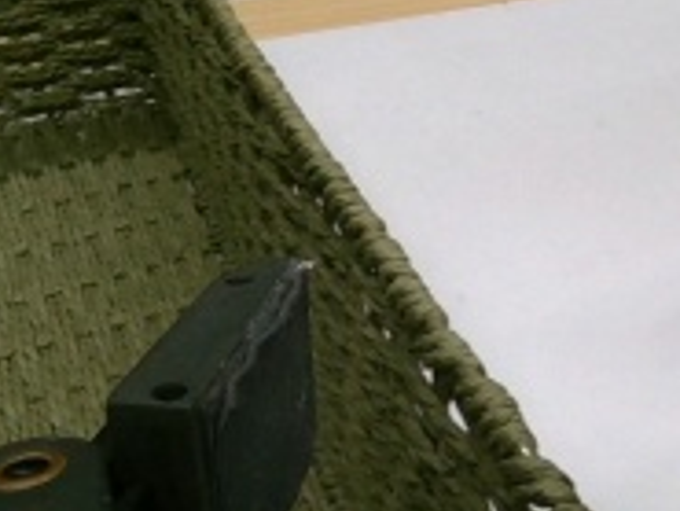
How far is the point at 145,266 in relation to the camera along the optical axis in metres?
0.325

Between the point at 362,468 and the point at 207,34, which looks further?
the point at 207,34

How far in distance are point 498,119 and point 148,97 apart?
0.552ft

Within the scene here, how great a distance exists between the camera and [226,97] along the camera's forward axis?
9.44 inches

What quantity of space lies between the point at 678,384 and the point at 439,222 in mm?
123

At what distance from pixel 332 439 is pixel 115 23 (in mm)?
236

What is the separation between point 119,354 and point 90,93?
6.16 inches

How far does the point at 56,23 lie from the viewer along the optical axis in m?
0.373

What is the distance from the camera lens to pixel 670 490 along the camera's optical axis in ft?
0.787

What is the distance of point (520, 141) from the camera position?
1.287 ft

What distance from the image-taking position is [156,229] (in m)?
0.342

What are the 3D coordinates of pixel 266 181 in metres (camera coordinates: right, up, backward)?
(-0.018, 0.019, -0.220)

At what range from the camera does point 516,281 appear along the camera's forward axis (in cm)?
31.7

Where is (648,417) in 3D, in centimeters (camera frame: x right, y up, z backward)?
(10.8, -5.7, -26.3)

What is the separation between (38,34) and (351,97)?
0.461 ft

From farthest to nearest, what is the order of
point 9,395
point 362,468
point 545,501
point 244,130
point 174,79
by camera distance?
1. point 174,79
2. point 9,395
3. point 244,130
4. point 362,468
5. point 545,501

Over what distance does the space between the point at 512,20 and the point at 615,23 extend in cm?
6.7

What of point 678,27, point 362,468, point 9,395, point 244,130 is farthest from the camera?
point 678,27

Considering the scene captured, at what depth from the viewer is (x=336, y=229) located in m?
0.172

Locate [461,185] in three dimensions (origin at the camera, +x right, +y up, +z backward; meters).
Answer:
(0.056, 0.032, -0.365)

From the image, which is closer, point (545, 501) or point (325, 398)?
point (545, 501)

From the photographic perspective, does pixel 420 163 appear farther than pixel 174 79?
Yes

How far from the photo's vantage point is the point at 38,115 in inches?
15.62
